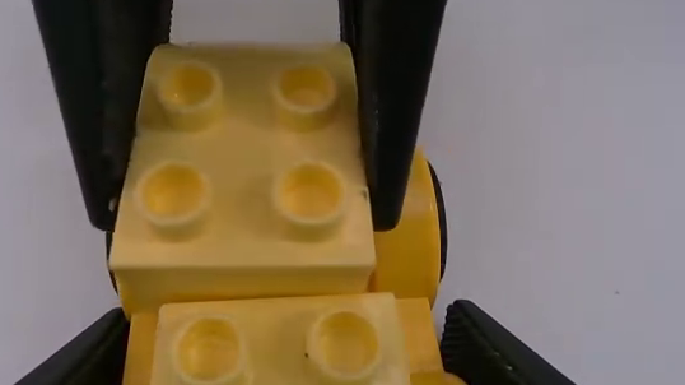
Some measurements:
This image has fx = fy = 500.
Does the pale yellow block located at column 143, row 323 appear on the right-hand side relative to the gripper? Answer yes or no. No.
